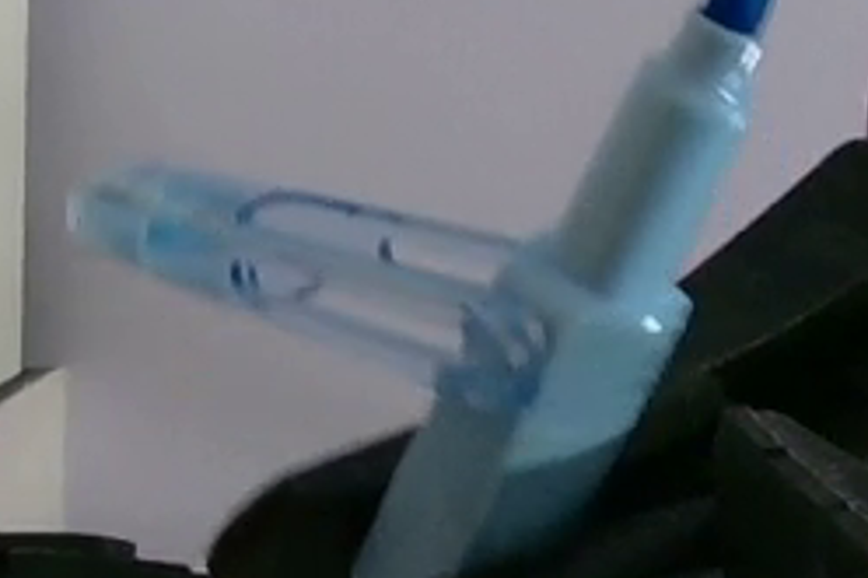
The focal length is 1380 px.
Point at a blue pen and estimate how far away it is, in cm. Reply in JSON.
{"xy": [495, 478], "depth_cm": 13.4}
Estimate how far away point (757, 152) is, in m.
0.753
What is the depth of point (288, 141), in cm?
78.0
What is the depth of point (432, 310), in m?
0.131
